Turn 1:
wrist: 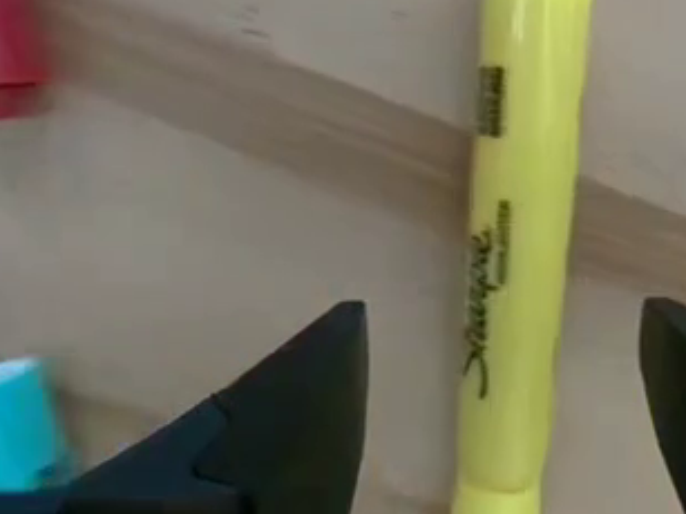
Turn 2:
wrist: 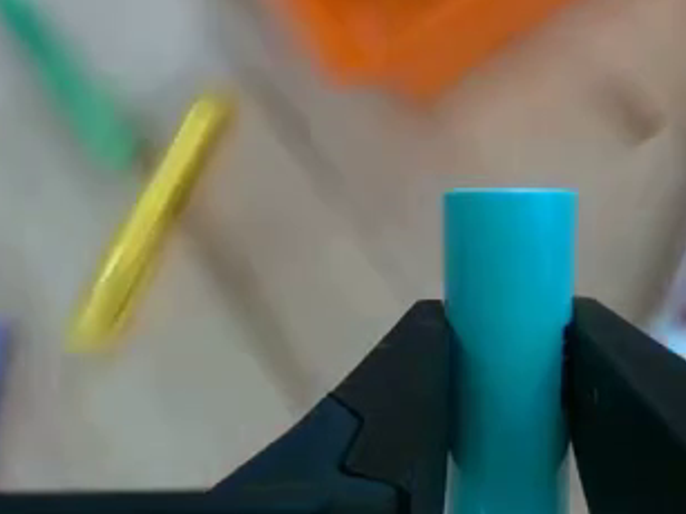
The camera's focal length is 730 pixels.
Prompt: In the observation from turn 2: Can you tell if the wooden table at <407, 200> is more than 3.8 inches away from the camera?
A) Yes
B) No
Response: A) Yes

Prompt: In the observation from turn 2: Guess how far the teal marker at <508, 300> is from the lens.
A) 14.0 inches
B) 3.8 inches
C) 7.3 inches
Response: B) 3.8 inches

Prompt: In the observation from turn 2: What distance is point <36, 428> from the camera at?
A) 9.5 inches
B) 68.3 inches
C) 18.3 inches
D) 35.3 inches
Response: A) 9.5 inches

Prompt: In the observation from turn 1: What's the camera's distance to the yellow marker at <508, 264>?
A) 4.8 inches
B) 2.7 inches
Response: A) 4.8 inches

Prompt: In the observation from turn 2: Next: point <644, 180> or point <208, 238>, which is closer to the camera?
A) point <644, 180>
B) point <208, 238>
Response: A) point <644, 180>

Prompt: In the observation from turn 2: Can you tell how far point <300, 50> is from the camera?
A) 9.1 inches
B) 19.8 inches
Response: A) 9.1 inches

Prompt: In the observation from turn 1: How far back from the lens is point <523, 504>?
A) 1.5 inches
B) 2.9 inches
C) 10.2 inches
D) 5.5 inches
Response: D) 5.5 inches

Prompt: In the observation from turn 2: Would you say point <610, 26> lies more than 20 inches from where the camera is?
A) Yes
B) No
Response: B) No

